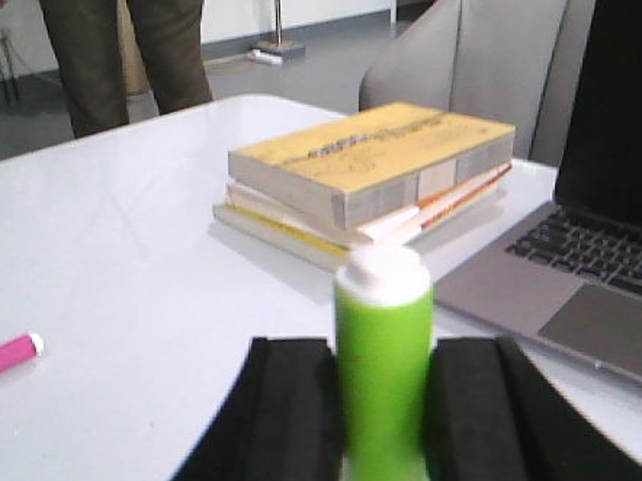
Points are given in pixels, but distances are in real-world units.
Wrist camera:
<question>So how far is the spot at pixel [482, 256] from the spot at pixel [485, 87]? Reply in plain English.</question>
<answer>It comes to 56 cm.</answer>
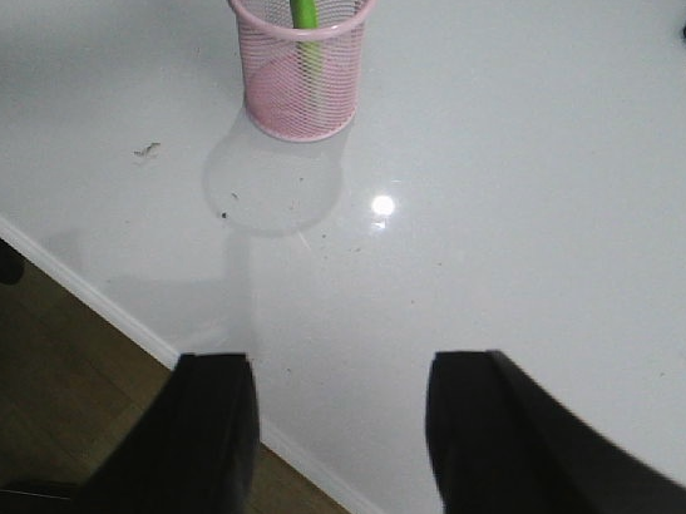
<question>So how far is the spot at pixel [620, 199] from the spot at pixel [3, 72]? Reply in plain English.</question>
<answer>It comes to 44 cm.</answer>
